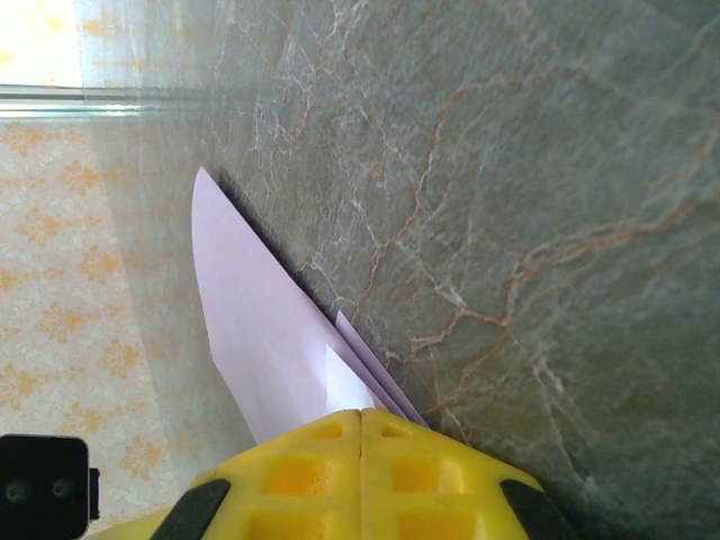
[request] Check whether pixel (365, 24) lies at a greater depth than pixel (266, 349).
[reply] no
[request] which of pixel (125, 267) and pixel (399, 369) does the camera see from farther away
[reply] pixel (125, 267)
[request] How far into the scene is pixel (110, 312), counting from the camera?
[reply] roughly 63.1 cm
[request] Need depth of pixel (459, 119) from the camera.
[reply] roughly 6.4 cm
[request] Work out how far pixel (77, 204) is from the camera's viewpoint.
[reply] roughly 65.2 cm
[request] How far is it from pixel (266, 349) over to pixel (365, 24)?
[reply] roughly 11.3 cm
